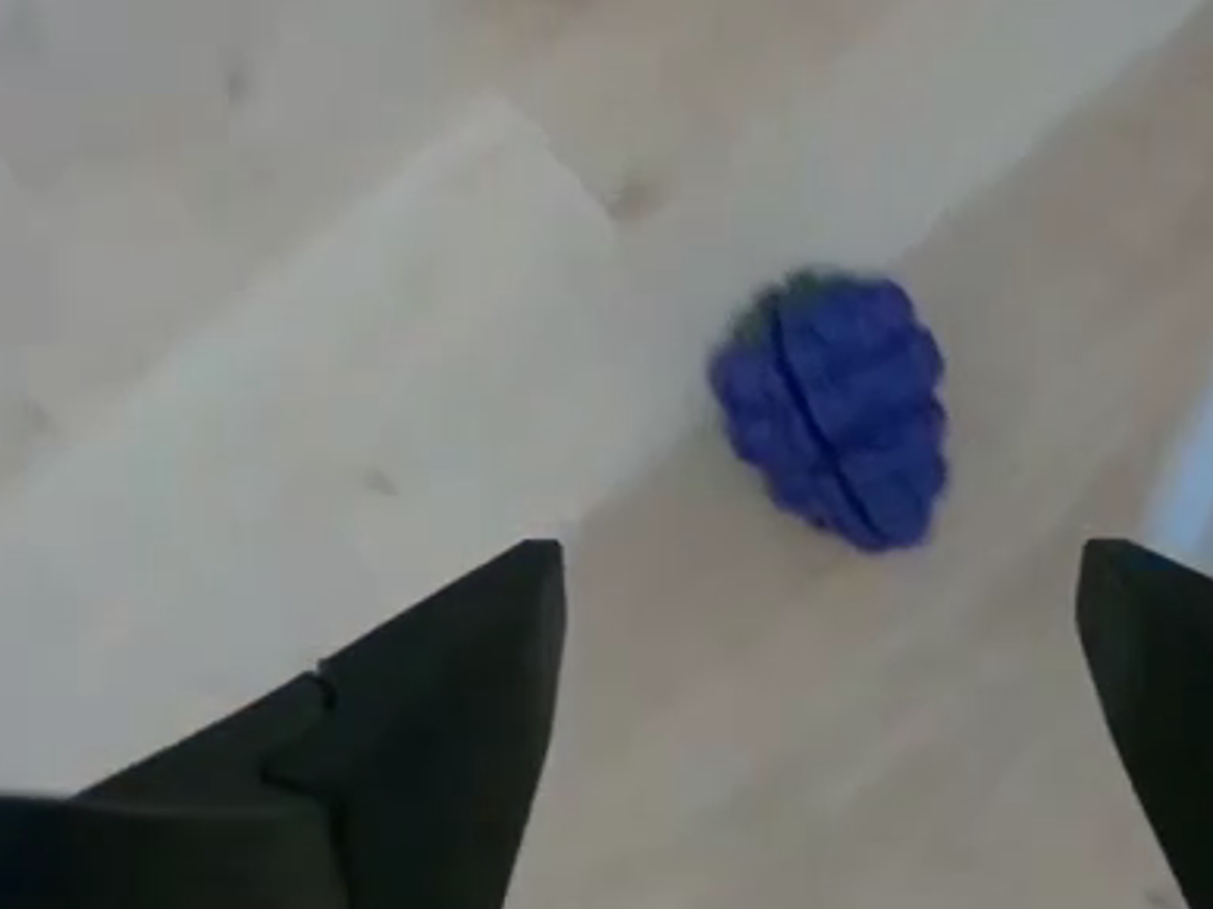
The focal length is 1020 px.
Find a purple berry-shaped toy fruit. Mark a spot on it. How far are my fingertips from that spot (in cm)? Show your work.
Where the fingertips would meet: pixel (832, 593), depth ≈ 11.0 cm
Purple berry-shaped toy fruit: pixel (825, 365), depth ≈ 19.9 cm
Ahead = object depth − fingertip depth = 19.9 − 11.0 = 8.9 cm
Right of the fingertips ≈ 0.7 cm
Down from the fingertips ≈ -2.9 cm
Straight-line distance = √(ahead² + right² + down²) = √(8.9² + 0.7² + (-2.9)²) = 9.4 cm
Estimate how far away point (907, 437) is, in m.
0.206
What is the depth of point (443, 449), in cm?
24.0
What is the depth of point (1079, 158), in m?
0.246
